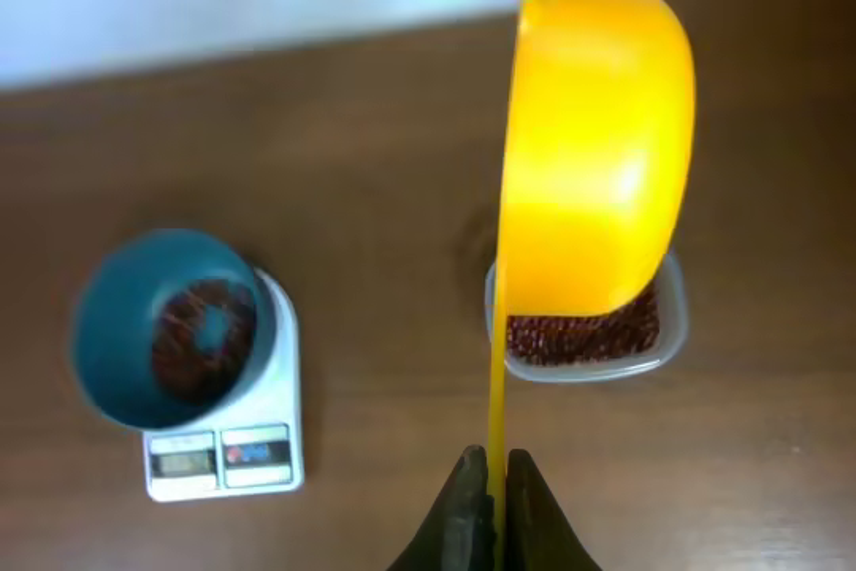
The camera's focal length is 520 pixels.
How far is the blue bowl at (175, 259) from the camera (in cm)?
45.2
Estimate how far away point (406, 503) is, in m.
0.477
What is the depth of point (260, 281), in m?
0.445
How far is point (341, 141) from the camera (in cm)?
55.7
